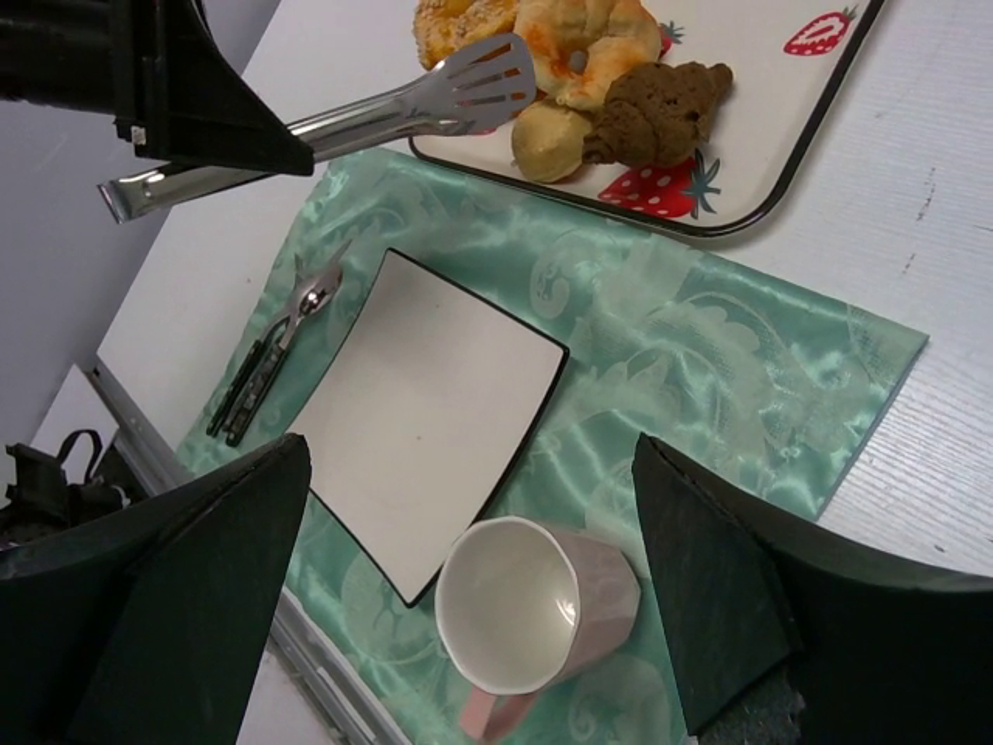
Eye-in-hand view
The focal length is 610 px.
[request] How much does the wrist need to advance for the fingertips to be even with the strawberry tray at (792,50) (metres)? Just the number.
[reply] 0.348
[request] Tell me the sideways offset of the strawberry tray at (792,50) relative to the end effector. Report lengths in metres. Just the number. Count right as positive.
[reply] 0.203
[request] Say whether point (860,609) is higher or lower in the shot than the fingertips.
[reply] lower
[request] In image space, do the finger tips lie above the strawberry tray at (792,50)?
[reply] no
